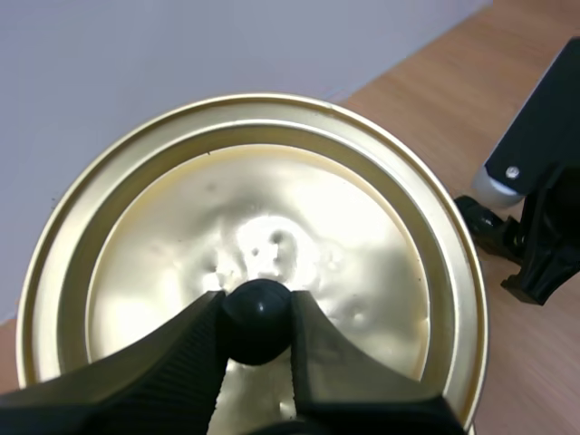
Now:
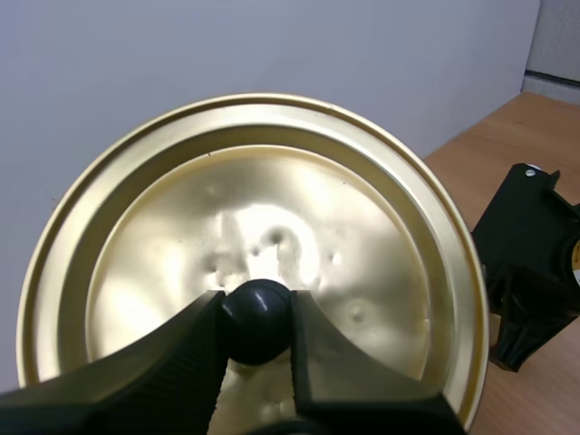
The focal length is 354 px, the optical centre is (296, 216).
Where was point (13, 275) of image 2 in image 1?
out of view
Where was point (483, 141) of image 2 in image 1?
[486, 33]
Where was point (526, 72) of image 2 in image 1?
out of view
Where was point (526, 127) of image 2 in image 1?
[537, 15]
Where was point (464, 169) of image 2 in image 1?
[462, 66]
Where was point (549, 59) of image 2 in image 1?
out of view
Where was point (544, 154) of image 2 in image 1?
[556, 48]
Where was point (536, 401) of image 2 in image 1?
[532, 323]
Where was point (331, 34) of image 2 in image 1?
out of view
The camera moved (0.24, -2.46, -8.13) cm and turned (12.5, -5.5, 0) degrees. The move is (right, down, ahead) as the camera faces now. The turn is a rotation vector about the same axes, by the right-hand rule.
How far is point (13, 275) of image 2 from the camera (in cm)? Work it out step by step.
Match in image 1: out of view, so can't triangulate
Depth ≈ 34.0 cm
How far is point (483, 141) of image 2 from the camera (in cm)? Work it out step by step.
Match in image 1: (486, 33)
Lens distortion: small
Corrected for the turn = (486, 33) rotated by (-12.5, 5.5, 0) degrees = (514, 115)
Disparity in x = 514 - 483 = 31 px
Pixels from centre = 514 - 296 = 218 px
Depth = (focal length · move right - pixels from centre · move ahead) / disparity = (354 · 0.24 - 218 · (-8.13)) / 31 = (84.96 - (-1772.34)) / 31 = 1857.3 / 31 = 59.9 cm
